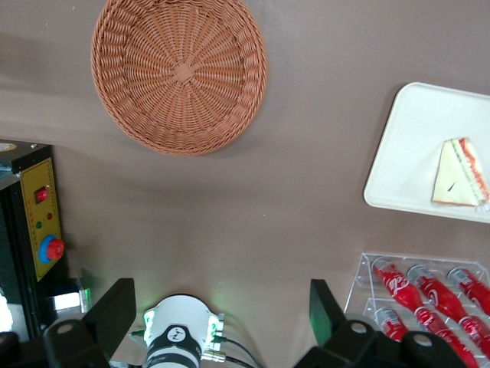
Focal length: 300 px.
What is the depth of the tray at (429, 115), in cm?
64.5
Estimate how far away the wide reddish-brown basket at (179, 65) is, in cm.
50.1
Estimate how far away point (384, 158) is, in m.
0.626
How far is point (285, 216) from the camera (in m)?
0.672
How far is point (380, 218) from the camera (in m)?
0.682
